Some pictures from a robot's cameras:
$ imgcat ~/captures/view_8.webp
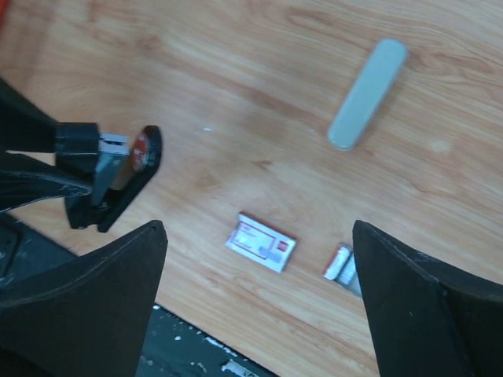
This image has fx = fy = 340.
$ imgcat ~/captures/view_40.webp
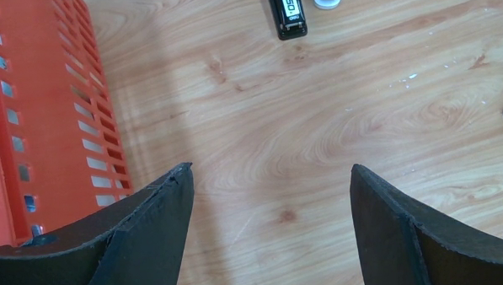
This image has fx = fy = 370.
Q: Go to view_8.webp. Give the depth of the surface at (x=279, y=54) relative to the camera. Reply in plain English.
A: From where the picture was taken, the surface at (x=279, y=54) is about 36 centimetres away.
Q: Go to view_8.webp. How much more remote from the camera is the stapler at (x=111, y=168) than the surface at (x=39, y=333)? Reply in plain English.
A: The front-to-back separation from the surface at (x=39, y=333) back to the stapler at (x=111, y=168) is 16 centimetres.
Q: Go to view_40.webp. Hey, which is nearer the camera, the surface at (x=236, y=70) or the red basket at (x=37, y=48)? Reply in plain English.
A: Between the surface at (x=236, y=70) and the red basket at (x=37, y=48), the one closer to the camera is the red basket at (x=37, y=48).
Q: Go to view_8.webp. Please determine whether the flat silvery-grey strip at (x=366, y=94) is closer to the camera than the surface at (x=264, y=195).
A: Yes.
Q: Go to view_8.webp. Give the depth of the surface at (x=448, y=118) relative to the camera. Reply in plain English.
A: Relative to the camera, the surface at (x=448, y=118) sits at a depth of 32 centimetres.
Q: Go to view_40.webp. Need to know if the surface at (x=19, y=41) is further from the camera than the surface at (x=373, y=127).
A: No.
